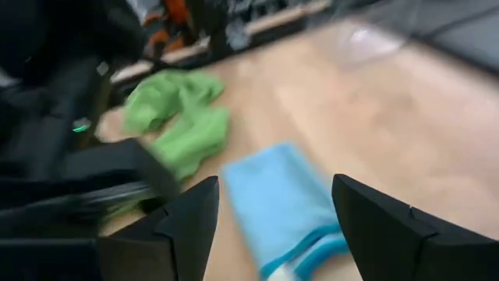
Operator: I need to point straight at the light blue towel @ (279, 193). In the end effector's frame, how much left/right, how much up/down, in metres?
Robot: Shift 0.027 m to the right and 0.129 m down.
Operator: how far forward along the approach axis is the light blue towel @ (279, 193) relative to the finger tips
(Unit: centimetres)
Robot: 19.7 cm ahead.
